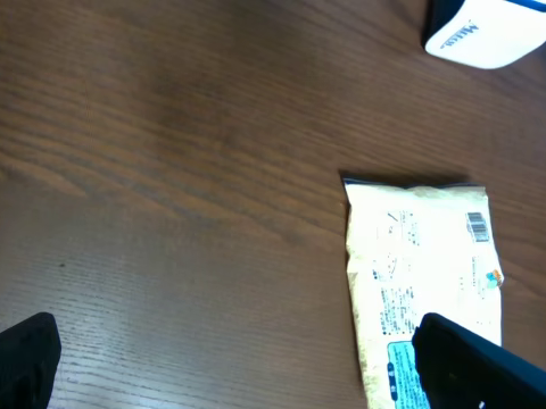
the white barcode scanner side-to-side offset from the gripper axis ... right by 0.210 metres
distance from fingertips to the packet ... 0.258 metres
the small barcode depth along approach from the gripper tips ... 0.191 metres
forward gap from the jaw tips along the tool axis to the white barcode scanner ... 0.265 metres
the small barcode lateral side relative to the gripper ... right
